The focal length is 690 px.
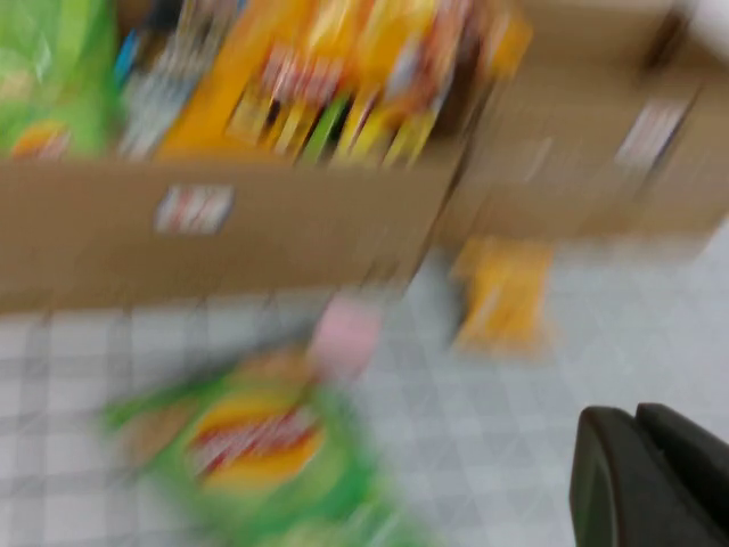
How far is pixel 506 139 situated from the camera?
487mm

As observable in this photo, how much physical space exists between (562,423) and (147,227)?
13.44 inches

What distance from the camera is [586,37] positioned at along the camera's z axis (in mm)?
634

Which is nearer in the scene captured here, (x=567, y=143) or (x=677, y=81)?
(x=567, y=143)

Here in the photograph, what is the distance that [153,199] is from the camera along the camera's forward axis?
41.9cm

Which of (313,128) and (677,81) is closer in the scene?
(313,128)

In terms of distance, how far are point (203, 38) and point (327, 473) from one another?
294 mm

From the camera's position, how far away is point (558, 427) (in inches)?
21.04

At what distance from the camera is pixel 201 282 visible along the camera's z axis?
49.2cm

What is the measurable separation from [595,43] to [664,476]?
0.633 m

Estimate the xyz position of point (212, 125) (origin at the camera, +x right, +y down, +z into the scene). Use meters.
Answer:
(-0.096, -0.101, 0.445)

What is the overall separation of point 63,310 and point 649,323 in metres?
0.502

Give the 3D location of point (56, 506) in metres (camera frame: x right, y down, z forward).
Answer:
(-0.179, 0.132, 0.408)

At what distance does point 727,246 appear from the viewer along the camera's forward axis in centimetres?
75.7

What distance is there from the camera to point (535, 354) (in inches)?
22.98

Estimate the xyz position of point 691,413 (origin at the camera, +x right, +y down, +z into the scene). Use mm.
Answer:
(274, 108, 574)

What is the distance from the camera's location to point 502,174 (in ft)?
1.690

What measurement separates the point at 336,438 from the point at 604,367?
0.272 metres

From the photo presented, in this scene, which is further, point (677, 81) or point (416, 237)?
point (677, 81)

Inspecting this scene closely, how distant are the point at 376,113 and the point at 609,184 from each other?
212 mm

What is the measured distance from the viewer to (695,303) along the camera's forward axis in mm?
678
